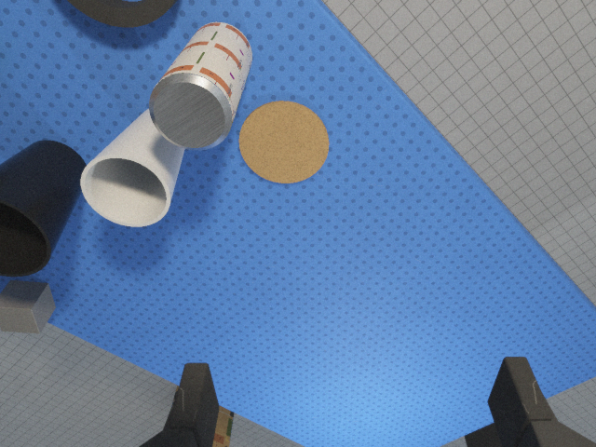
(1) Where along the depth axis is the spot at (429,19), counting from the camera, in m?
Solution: 1.083 metres
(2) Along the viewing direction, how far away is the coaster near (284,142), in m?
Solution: 0.451 metres
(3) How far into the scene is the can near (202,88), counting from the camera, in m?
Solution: 0.287 metres
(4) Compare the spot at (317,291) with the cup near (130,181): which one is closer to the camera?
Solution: the cup near (130,181)
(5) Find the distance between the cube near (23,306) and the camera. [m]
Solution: 0.548 metres
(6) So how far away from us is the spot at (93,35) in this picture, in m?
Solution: 0.401 metres
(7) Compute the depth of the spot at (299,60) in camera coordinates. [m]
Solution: 0.407 metres
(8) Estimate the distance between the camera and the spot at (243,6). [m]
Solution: 0.382 metres
